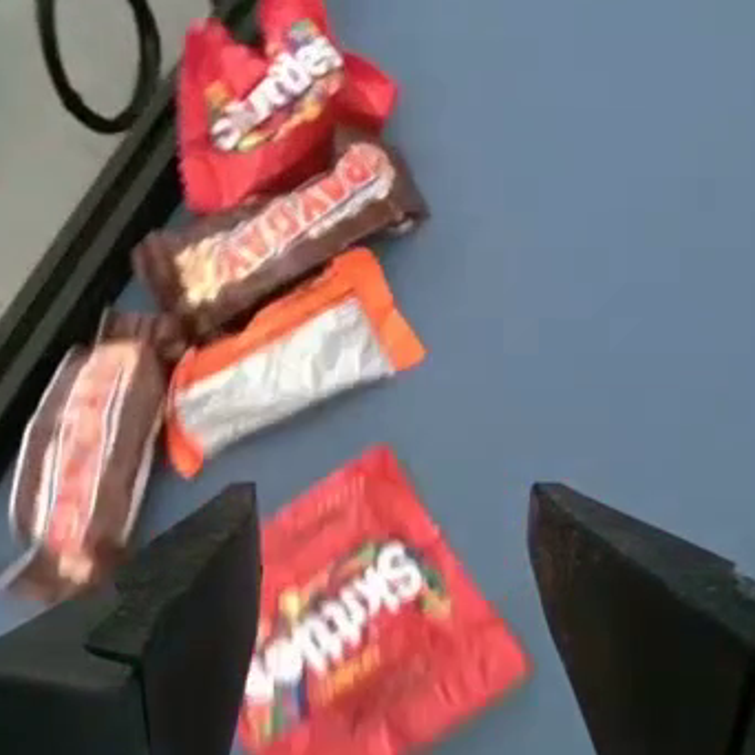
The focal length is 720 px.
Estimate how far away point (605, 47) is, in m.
0.24
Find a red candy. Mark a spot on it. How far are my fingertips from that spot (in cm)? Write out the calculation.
Where the fingertips would meet: at (398, 529), depth ≈ 11.0 cm
Red candy: at (387, 654), depth ≈ 18.5 cm
Forward = object depth - fingertip depth = 18.5 - 11.0 = 7.5 cm
Right of the fingertips ≈ 0.4 cm
Down from the fingertips ≈ 4.6 cm
Straight-line distance = √(forward² + right² + down²) = √(7.5² + 0.4² + 4.6²) = 8.8 cm
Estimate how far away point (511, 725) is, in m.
0.19
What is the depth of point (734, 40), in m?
0.24
